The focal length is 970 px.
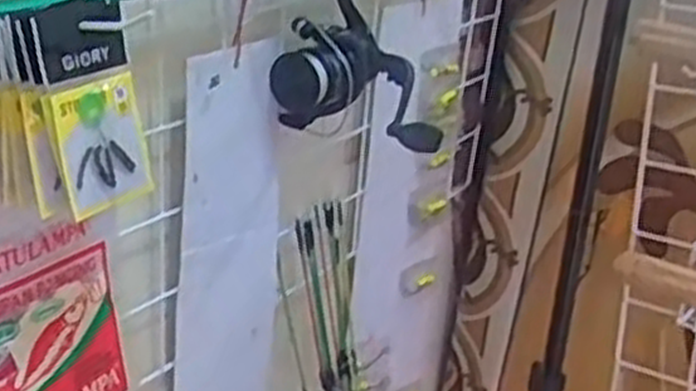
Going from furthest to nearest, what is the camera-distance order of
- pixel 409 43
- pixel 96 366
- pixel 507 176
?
pixel 507 176 > pixel 409 43 > pixel 96 366

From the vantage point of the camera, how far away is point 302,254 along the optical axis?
74.3cm

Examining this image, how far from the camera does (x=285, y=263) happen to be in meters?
0.730

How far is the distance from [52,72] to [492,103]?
0.590m

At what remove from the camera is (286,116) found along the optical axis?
2.162ft

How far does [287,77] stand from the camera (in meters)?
0.640

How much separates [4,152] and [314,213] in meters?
0.329

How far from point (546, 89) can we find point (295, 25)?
357mm

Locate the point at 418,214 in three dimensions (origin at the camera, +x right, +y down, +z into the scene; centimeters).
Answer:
(6.1, 1.7, 85.0)

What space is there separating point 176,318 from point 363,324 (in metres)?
0.248

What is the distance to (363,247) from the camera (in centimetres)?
82.3

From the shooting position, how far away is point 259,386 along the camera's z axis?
0.727 metres

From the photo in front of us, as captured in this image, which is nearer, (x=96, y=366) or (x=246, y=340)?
(x=96, y=366)

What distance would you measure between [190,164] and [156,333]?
4.75 inches

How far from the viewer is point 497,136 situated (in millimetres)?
955

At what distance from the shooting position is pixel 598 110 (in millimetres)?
700

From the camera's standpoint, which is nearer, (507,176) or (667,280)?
(667,280)

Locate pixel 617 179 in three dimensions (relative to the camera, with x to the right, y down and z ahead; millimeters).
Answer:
(246, -15, 903)

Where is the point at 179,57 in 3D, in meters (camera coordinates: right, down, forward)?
(-0.100, -0.082, 0.569)

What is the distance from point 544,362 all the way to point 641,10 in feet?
0.987

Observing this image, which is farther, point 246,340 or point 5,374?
point 246,340

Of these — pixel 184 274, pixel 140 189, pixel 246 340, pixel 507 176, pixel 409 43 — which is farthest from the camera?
pixel 507 176

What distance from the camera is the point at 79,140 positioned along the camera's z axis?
17.36 inches
